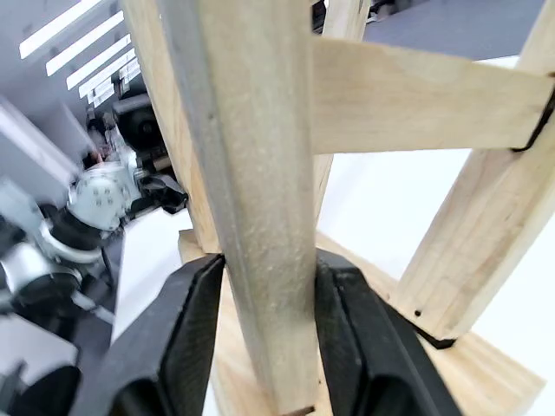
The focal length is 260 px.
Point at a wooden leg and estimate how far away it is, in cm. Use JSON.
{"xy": [498, 205], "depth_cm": 12.1}
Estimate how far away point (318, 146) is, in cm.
7.4
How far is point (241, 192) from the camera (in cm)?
6.6
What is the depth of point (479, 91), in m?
0.09
